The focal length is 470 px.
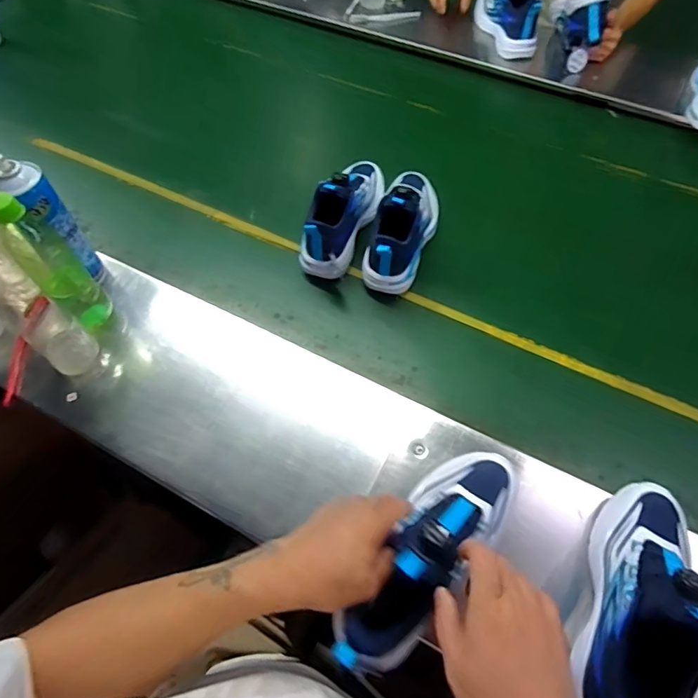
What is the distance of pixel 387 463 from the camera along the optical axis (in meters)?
0.580

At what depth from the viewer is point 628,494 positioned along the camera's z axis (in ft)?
1.671

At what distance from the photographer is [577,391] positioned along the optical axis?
64.4 cm

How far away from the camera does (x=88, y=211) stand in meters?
0.866

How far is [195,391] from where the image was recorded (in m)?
0.629

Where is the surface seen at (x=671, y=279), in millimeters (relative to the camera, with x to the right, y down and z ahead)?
(520, -113, 750)

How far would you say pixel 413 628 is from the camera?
0.440 meters

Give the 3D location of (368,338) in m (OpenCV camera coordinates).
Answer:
(0.030, -0.016, 0.709)

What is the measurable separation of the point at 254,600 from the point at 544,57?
129.9 cm

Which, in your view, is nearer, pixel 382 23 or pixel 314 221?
pixel 314 221

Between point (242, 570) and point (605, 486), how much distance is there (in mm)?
434

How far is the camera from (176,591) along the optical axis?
0.398 meters

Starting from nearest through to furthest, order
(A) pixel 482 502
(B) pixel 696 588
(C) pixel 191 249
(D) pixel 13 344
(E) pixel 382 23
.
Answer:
(B) pixel 696 588, (A) pixel 482 502, (D) pixel 13 344, (C) pixel 191 249, (E) pixel 382 23

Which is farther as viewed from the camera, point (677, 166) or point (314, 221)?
point (677, 166)

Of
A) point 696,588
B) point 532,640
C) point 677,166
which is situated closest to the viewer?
point 532,640

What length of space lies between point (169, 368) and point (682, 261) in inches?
31.69

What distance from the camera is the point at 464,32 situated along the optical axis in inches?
44.05

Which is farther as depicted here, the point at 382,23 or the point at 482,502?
the point at 382,23

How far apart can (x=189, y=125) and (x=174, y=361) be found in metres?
0.838

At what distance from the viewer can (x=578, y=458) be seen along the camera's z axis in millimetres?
597

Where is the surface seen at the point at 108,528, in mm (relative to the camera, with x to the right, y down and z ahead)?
(-385, 285, 776)

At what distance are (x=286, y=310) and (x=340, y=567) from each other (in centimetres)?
42.0

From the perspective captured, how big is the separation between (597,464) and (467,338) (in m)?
0.236
